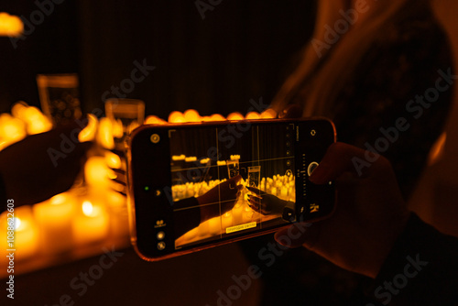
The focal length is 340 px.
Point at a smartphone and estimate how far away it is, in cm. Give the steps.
Pixel: (223, 182)
Endpoints: (129, 202), (334, 140)
Span in the image = sqrt((334 - 129)^2 + (202 - 140)^2) = 214 px
True span: about 14.3 cm
Distance = focal length * true span / span in the image = 340 * 14.3 / 214 = 22.7 cm
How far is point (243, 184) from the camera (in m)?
0.23
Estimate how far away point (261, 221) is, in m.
0.24
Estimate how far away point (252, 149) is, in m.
0.23
